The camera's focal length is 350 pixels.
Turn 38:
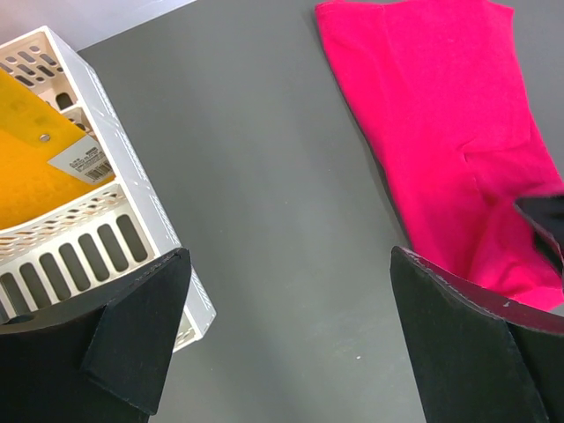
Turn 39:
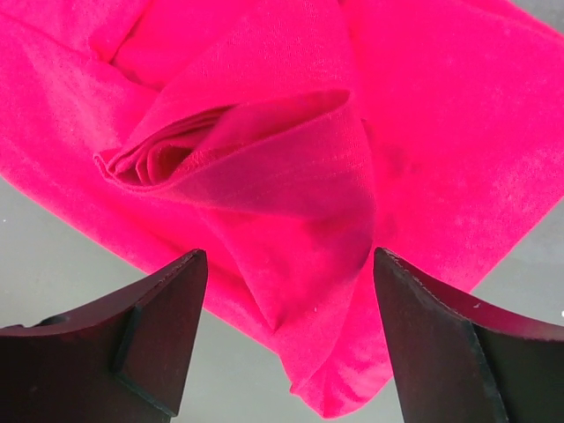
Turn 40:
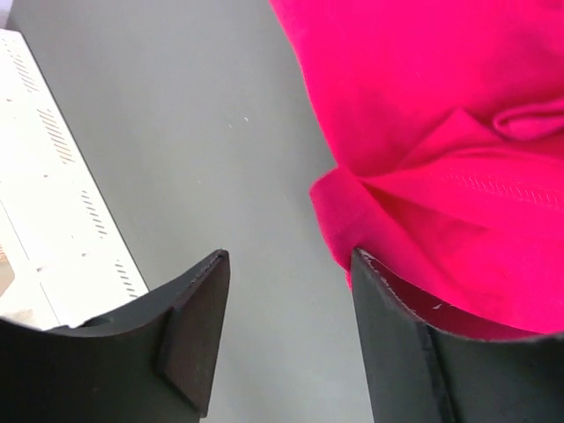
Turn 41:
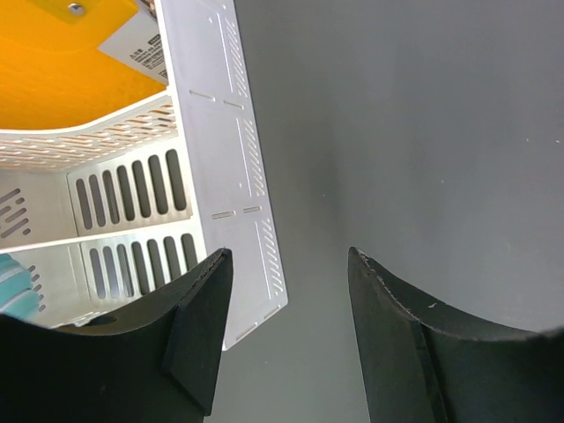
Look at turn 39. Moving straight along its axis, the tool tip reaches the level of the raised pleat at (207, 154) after 1.9 cm.
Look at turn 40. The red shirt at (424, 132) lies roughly 8.2 cm from the fingertips.
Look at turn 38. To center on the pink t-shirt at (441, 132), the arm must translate right.
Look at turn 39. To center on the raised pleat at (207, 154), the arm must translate left.
